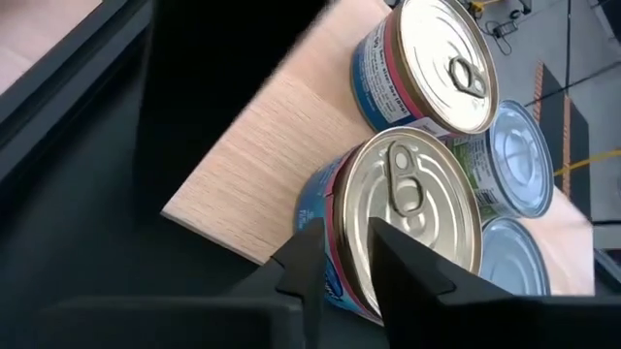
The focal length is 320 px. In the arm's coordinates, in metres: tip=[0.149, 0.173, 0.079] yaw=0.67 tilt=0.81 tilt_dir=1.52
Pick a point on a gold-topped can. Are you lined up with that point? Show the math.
Gold-topped can: at (403, 218)
Spot straight below the gripper: (272, 236)
Offset right in the image ≈ 0.040 m
Offset up in the image ≈ 0.008 m
Image right, in the arm's axes = (cos(yaw), sin(yaw)) = (cos(0.67), sin(0.67)) = (0.784, 0.621)
Image up, in the arm's axes = (-sin(yaw), cos(yaw)) = (-0.621, 0.784)
Move = offset right × image right + offset up × image up = 0.040 × (0.784, 0.621) + 0.008 × (-0.621, 0.784) = (0.026, 0.031) m
Goal = tip + move = (0.149, 0.173) + (0.026, 0.031) = (0.175, 0.204) m
Distance to move = √(0.026² + 0.031²) = 0.040 m
Lined up (within 0.02 m)? 0.040 ≥ 0.02, so no
